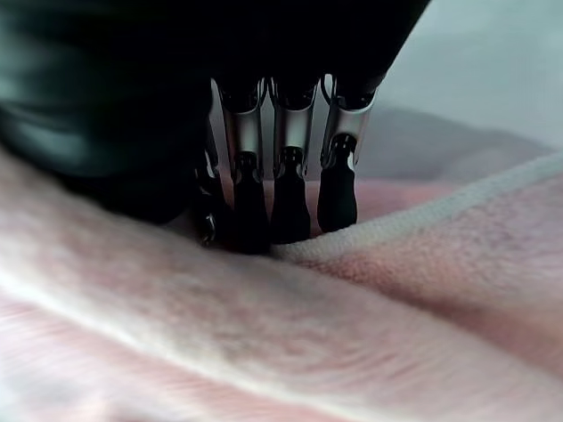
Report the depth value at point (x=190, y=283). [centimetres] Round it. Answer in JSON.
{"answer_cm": 10}

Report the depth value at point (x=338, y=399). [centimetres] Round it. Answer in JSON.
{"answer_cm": 10}

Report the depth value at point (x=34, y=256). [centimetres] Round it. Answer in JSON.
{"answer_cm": 9}

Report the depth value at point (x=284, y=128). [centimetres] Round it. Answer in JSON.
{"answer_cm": 12}

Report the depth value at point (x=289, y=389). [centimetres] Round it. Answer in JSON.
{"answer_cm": 10}

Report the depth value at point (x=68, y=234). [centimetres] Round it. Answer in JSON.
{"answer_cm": 9}

